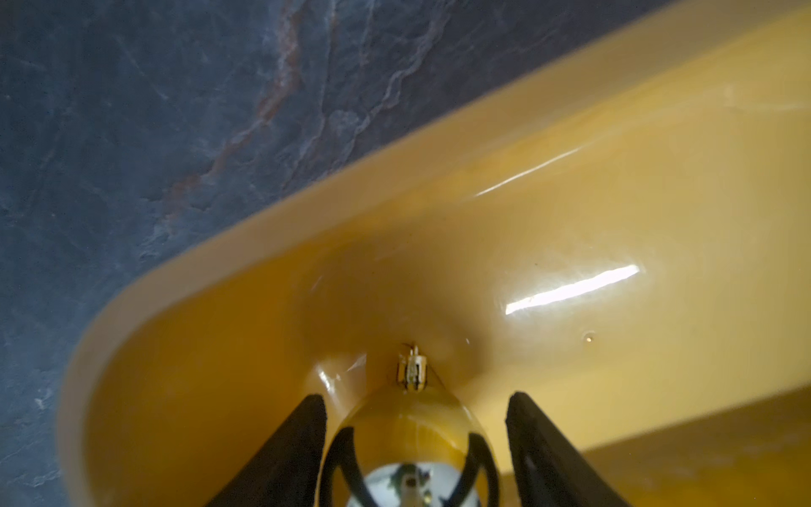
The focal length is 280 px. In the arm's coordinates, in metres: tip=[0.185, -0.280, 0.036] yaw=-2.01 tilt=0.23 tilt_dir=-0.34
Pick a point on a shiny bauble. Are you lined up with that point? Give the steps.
Shiny bauble: at (408, 434)
Spot straight below the gripper: (410, 378)
Offset right in the image ≈ 0.001 m
Offset up in the image ≈ 0.013 m (measured parallel to the ground, though from here the point appears below the landing spot)
Image right, in the arm's axes = (cos(yaw), sin(yaw)) = (cos(-2.01), sin(-2.01)) = (-0.425, -0.905)
Image up, in the arm's axes = (-sin(yaw), cos(yaw)) = (0.905, -0.425)
Move = offset right × image right + offset up × image up = 0.001 × (-0.425, -0.905) + 0.013 × (0.905, -0.425) = (0.011, -0.006) m
Target = tip + move = (0.185, -0.280) + (0.011, -0.006) = (0.196, -0.286) m
Length of the move = √(0.011² + (-0.006)²) = 0.013 m
Lined up (within 0.02 m)? 0.013 < 0.02, so yes
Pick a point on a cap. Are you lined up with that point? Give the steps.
Cap: at (412, 368)
Spot straight below the gripper: (410, 378)
Offset right in the image ≈ 0.001 m
Offset up in the image ≈ 0.003 m
Image right, in the arm's axes = (cos(yaw), sin(yaw)) = (cos(-2.01), sin(-2.01)) = (-0.425, -0.905)
Image up, in the arm's axes = (-sin(yaw), cos(yaw)) = (0.905, -0.425)
Move = offset right × image right + offset up × image up = 0.001 × (-0.425, -0.905) + 0.003 × (0.905, -0.425) = (0.002, -0.002) m
Target = tip + move = (0.185, -0.280) + (0.002, -0.002) = (0.187, -0.282) m
Length of the move = √(0.002² + (-0.002)²) = 0.003 m
Lined up (within 0.02 m)? 0.003 < 0.02, so yes
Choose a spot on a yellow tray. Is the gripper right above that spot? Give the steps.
Yellow tray: at (571, 197)
Spot straight below the gripper: (410, 378)
Offset right in the image ≈ 0.055 m
Offset up in the image ≈ 0.064 m
Image right, in the arm's axes = (cos(yaw), sin(yaw)) = (cos(-2.01), sin(-2.01)) = (-0.425, -0.905)
Image up, in the arm's axes = (-sin(yaw), cos(yaw)) = (0.905, -0.425)
Move = offset right × image right + offset up × image up = 0.055 × (-0.425, -0.905) + 0.064 × (0.905, -0.425) = (0.035, -0.077) m
Target = tip + move = (0.185, -0.280) + (0.035, -0.077) = (0.220, -0.357) m
Length of the move = √(0.035² + (-0.077)²) = 0.085 m
Lined up (within 0.02 m)? 0.085 ≥ 0.02, so no
